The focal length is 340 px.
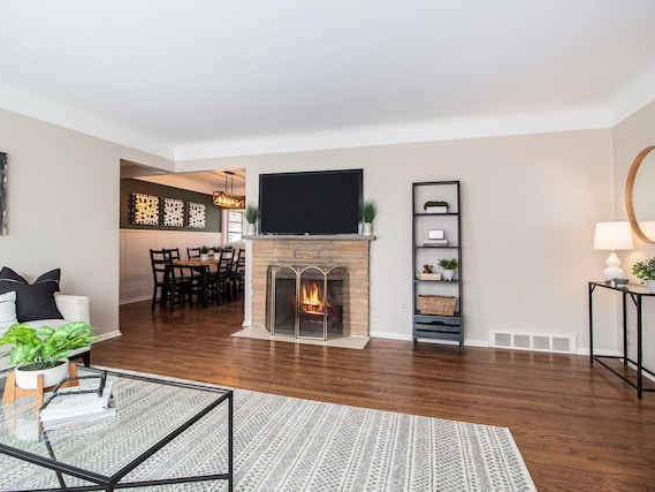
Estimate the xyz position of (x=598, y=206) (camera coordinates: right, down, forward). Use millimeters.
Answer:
(2888, -418, 3669)

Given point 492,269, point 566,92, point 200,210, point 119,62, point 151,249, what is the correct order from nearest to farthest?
point 119,62
point 566,92
point 492,269
point 151,249
point 200,210

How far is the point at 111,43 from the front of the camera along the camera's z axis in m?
2.46

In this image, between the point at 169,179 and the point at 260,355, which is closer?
the point at 260,355

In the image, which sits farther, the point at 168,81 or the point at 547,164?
the point at 547,164

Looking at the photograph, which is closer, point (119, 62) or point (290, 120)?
point (119, 62)

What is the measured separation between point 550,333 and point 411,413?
236cm

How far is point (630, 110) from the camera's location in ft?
10.9

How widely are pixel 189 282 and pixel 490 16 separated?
5.97 meters

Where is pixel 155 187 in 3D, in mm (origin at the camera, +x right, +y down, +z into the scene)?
(-3591, -1228, 7070)

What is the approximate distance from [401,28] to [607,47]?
1596 millimetres

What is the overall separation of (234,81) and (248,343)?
278cm

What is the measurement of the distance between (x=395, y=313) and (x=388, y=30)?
121 inches

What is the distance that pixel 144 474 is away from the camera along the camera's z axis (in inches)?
67.0

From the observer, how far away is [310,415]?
2.31m

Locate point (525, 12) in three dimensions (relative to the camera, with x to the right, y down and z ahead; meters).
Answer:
(1.24, -1.47, 2.15)

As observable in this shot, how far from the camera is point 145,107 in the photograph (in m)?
3.65

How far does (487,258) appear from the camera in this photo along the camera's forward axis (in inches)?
157

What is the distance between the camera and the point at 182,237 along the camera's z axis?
7.84 meters

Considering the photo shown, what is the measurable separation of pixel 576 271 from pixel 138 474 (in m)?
4.25

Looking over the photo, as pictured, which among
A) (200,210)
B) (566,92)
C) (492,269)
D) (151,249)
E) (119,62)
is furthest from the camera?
(200,210)

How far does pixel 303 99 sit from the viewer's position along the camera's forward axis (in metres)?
3.44

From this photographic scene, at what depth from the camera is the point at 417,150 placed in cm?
422
